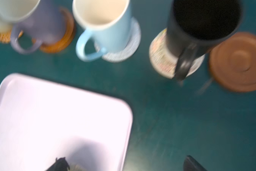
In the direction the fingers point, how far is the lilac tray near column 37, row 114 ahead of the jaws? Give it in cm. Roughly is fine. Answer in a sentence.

The lilac tray near column 37, row 114 lies ahead of the gripper tips, along the gripper axis, by 17 centimetres.

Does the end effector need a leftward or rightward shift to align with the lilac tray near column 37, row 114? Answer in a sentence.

The lilac tray near column 37, row 114 lies to the gripper's left.

